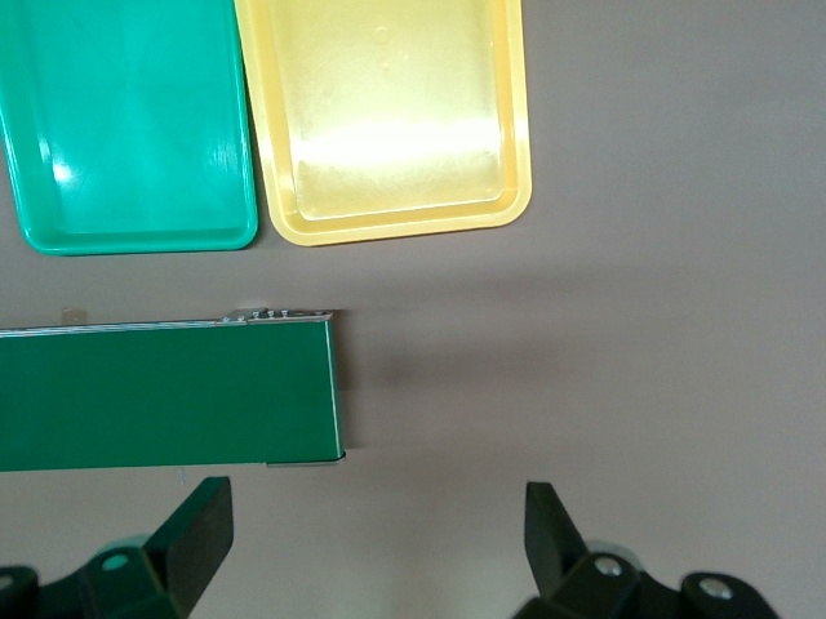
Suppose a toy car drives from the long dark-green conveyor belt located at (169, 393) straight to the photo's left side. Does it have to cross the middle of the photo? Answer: No
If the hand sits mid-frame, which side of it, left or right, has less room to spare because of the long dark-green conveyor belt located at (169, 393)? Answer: Left
